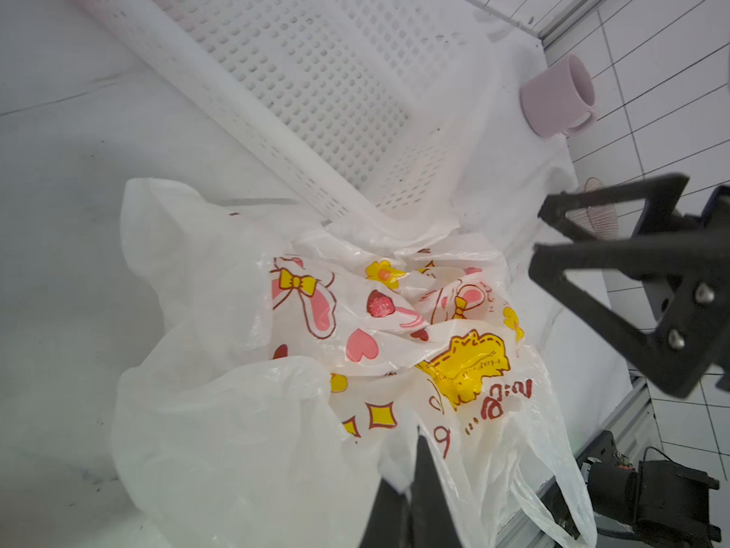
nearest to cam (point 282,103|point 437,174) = point 437,174
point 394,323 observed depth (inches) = 9.0
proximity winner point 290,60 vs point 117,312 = point 117,312
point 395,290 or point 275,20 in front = point 395,290
